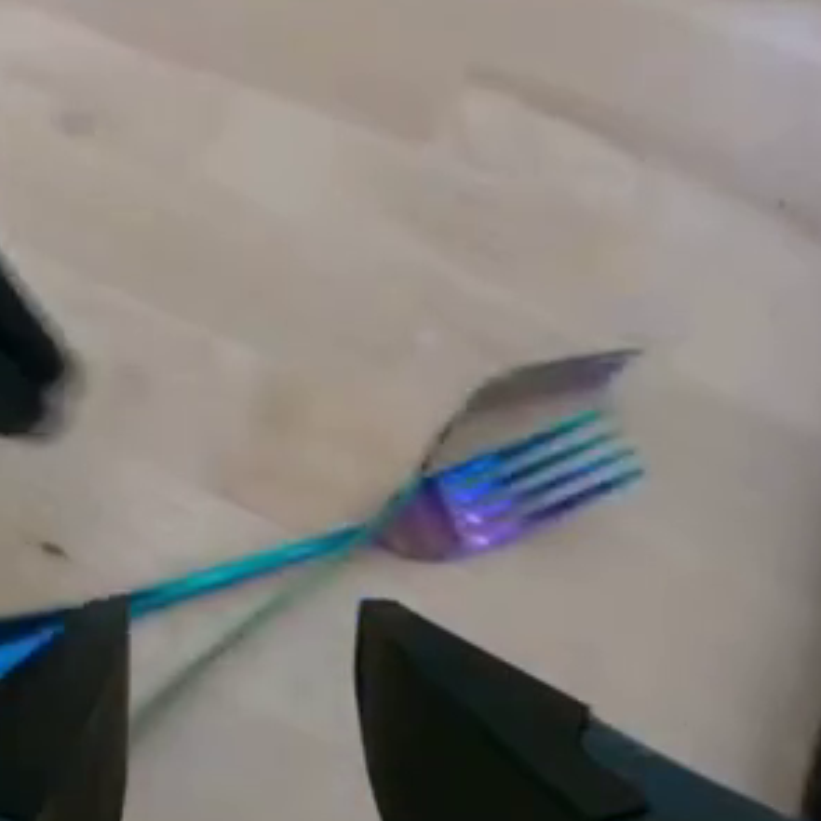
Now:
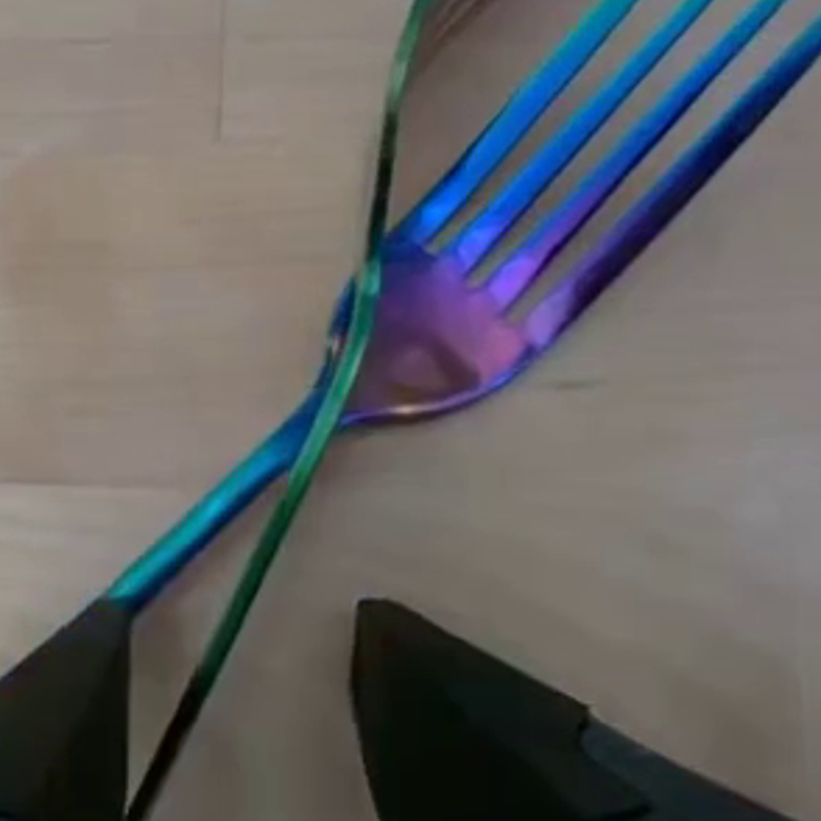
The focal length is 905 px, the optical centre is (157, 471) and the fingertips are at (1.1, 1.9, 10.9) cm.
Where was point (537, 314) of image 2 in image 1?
[475, 536]
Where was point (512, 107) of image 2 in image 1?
[496, 446]
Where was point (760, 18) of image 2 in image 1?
[604, 461]
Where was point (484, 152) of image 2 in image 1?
[477, 458]
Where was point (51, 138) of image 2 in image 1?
[297, 365]
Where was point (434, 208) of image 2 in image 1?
[452, 474]
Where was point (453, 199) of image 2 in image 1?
[458, 472]
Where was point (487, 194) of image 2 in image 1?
[472, 476]
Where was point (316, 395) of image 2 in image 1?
[369, 524]
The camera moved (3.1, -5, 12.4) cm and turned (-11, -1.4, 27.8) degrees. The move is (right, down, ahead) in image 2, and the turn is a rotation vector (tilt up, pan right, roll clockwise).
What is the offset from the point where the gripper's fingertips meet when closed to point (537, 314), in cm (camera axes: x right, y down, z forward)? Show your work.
Same point in image 1: (475, 536)
Lens distortion: small
Without the rotation = (475, 536) rotated by (11, 1.4, -27.8) degrees = (457, 201)
Disparity in y = 201 − 314 = -113 px
Pixels from centre = 201 − 471 = -270 px
Depth = (focal length × move down − pixels from centre × move ahead) ÷ disparity = (905 × (-5) − (-270) × 12.4) ÷ (-113) = (-4525 − (-3348)) ÷ (-113) = -1177 ÷ (-113) = 10.4 cm
Right of the camera = (x − centre x) × depth ÷ focal length = (537 − 157) × 10.4 ÷ 905 = 4.4 cm
Down from the camera = (y − centre y) × depth ÷ focal length = (314 − 471) × 10.4 ÷ 905 = -1.8 cm
From the fingertips = (right, down, depth) − fingertips = (4.4, -1.8, 10.4) − (1.1, 1.9, 10.9) = (3.3, -3.7, -0.5) cm
Would closing now pinch that exact spot? no
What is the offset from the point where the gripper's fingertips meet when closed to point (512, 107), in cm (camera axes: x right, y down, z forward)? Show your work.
Same point in image 1: (496, 446)
Lens distortion: small
Without the rotation = (496, 446) rotated by (11, 1.4, -27.8) degrees = (439, 104)
Disparity in x = 439 − 512 = -73 px
Pixels from centre = 439 − 157 = 282 px
Depth = (focal length × move right − pixels from centre × move ahead) ÷ disparity = (905 × 3.1 − 282 × 12.4) ÷ (-73) = (2805.5 − 3496.8) ÷ (-73) = -691.3 ÷ (-73) = 9.5 cm
Right of the camera = (x − centre x) × depth ÷ focal length = (512 − 157) × 9.5 ÷ 905 = 3.7 cm
Down from the camera = (y − centre y) × depth ÷ focal length = (107 − 471) × 9.5 ÷ 905 = -3.8 cm
From the fingertips = (right, down, depth) − fingertips = (3.7, -3.8, 9.5) − (1.1, 1.9, 10.9) = (2.6, -5.7, -1.4) cm
Would closing now pinch that exact spot? no
